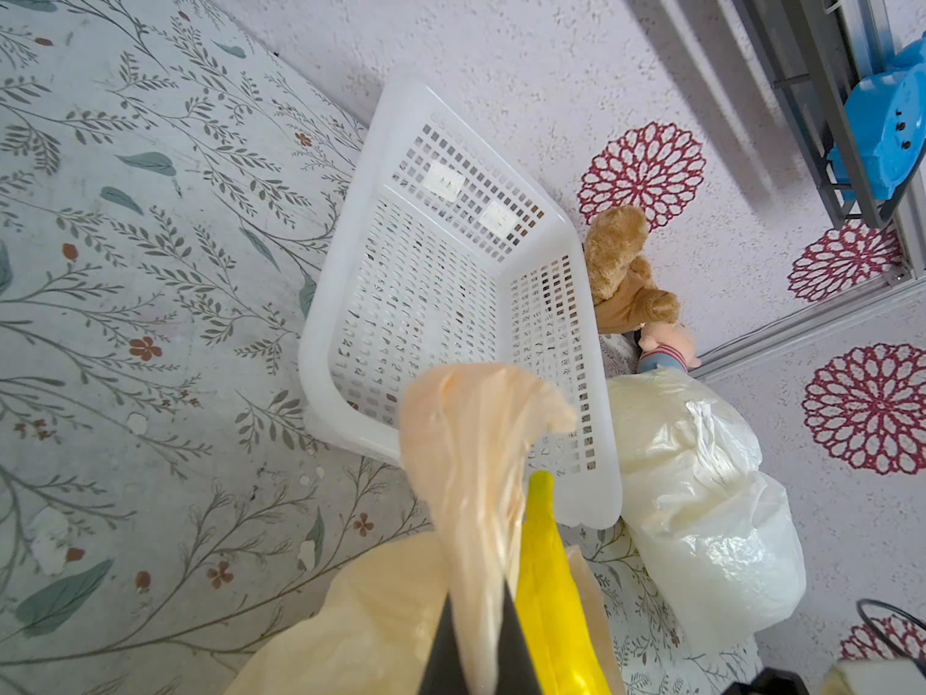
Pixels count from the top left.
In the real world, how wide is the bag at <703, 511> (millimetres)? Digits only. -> 158
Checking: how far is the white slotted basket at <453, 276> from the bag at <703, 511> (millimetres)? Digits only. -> 348
